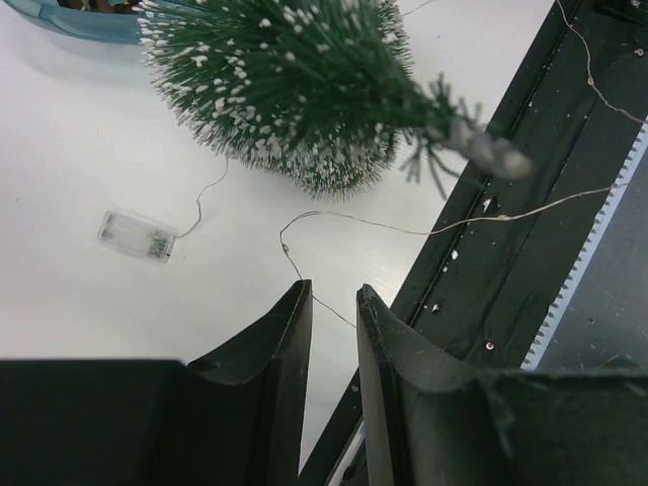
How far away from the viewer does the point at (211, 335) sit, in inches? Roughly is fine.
17 inches.

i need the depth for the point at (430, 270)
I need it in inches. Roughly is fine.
16 inches from the camera.

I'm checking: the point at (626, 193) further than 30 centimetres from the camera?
Yep

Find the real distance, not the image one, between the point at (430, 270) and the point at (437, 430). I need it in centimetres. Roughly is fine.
They're about 39 centimetres apart.

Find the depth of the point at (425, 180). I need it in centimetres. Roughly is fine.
Estimated at 43 centimetres.

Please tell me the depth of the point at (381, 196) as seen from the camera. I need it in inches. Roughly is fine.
Around 17 inches.

